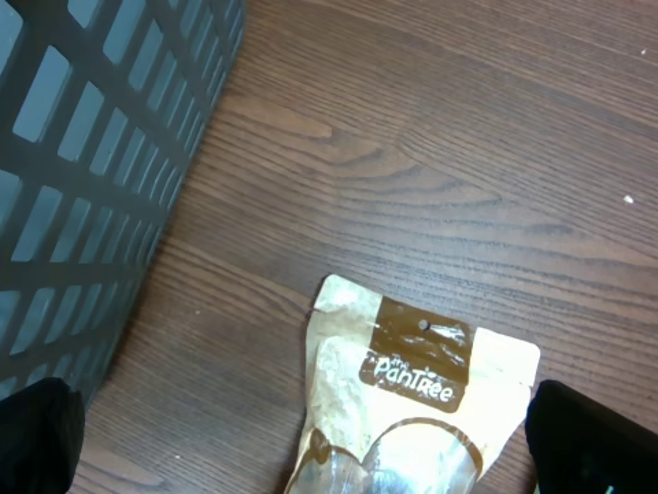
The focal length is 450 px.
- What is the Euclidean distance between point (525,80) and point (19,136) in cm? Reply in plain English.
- About 34 cm, straight-line.
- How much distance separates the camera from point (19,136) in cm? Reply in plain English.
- The depth is 12 cm.
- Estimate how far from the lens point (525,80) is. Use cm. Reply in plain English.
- Roughly 35 cm from the viewpoint.
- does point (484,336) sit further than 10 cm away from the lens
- Yes.
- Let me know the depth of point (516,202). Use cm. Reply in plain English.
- It's 34 cm away.
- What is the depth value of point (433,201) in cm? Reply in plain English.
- It's roughly 34 cm from the lens.
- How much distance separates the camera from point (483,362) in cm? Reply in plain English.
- 32 cm from the camera.
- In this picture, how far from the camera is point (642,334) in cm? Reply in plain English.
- About 34 cm.
